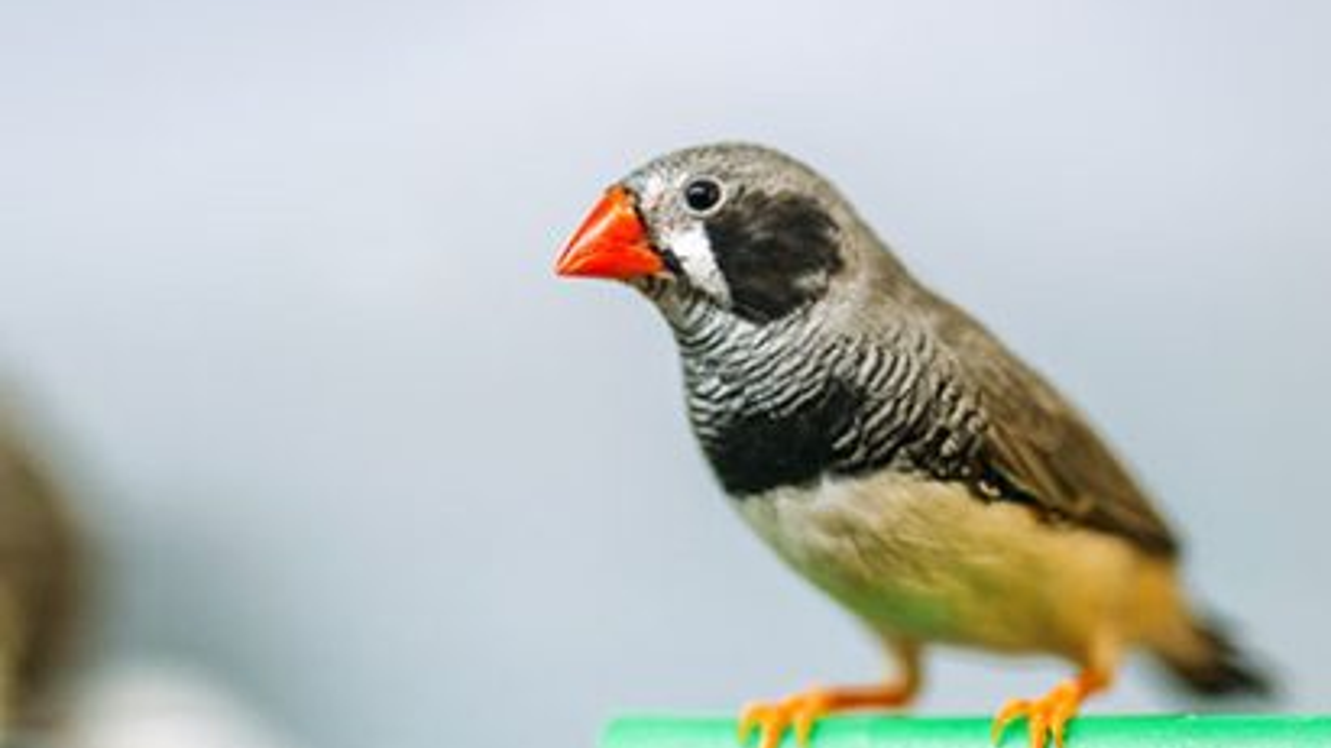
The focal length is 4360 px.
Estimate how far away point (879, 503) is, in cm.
50.8
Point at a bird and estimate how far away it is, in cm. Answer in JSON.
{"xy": [895, 448], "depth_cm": 50.9}
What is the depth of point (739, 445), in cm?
50.2
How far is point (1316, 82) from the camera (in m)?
0.697
